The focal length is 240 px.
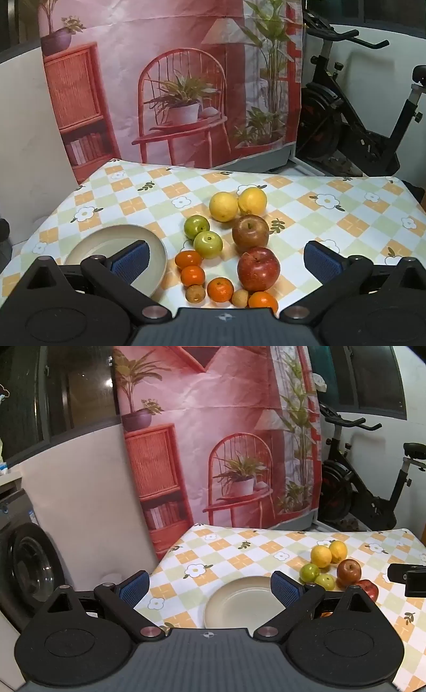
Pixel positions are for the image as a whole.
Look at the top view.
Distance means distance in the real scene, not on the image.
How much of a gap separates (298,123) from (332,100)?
0.306 metres

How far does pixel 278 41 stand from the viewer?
1100mm

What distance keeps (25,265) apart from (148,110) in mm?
742

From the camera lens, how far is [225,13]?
0.909 metres

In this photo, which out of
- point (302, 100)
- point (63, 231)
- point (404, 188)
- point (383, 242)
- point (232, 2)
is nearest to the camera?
point (383, 242)

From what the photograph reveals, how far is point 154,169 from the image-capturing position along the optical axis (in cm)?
68.5

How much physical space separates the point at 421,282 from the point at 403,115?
121.0cm

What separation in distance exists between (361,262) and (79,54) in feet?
3.138

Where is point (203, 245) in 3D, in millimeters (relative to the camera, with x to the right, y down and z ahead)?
(-16, 115, 374)

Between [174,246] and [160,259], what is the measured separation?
0.159ft

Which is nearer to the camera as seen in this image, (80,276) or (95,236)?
(80,276)

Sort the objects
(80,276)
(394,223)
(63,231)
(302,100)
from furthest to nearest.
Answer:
(302,100)
(63,231)
(394,223)
(80,276)

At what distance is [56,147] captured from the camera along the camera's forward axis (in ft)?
3.466

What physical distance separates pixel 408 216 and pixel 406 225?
3.8cm

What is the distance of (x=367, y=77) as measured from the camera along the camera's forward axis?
3.994ft

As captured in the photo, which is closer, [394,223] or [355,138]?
[394,223]

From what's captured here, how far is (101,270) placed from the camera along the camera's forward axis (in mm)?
76

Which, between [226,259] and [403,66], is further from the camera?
[403,66]

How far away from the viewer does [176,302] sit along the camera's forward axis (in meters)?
0.323

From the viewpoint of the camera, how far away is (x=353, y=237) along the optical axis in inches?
15.49

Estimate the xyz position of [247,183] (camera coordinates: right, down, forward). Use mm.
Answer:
(84, 25, 589)

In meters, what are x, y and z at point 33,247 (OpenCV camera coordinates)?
(-0.413, 0.163, 0.421)

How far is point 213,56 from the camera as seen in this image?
3.225 feet
